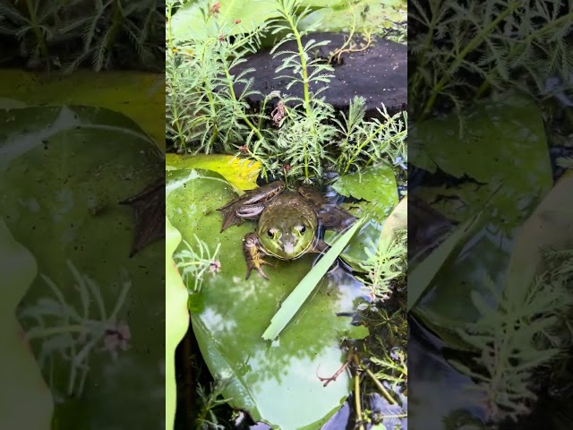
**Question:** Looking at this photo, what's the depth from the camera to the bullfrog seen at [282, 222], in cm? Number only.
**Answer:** 62.5

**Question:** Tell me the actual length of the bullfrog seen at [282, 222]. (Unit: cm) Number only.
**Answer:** 12.5

